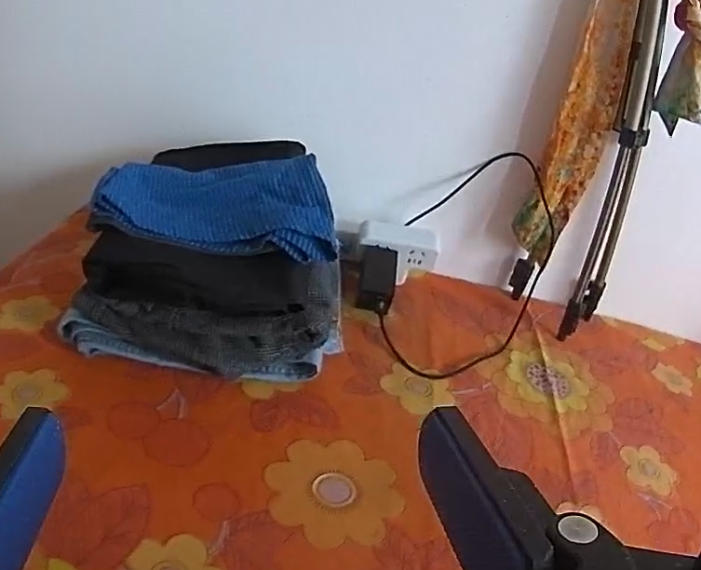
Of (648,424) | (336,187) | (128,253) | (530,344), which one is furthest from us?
(336,187)

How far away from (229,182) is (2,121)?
17.50 inches

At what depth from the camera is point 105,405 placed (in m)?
0.422

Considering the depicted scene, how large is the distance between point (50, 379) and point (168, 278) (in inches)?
5.54

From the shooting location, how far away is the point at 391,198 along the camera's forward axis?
0.700 metres

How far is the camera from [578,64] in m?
0.563

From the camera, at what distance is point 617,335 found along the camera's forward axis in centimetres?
70.8

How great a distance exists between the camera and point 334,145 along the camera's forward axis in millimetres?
672

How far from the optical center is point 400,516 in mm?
394

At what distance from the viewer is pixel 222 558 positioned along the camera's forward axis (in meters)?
0.330

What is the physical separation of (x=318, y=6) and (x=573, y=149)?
0.334 m

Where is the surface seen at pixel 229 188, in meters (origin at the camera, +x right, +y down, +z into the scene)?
(-0.111, -0.089, 0.512)

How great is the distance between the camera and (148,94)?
65.8cm

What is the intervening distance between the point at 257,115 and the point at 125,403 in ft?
1.278

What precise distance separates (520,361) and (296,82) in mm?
408

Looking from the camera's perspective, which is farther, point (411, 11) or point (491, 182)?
point (491, 182)

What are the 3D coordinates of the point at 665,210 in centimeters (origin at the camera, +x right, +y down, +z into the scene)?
(42.2, -8.9, 66.6)

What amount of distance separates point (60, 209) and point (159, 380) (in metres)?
0.435

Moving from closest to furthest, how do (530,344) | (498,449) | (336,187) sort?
1. (498,449)
2. (530,344)
3. (336,187)

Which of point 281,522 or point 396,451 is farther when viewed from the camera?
point 396,451

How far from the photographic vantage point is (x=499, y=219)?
2.293 ft

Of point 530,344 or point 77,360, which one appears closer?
point 77,360

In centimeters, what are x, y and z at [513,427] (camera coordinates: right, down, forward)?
(15.5, 13.2, 50.5)
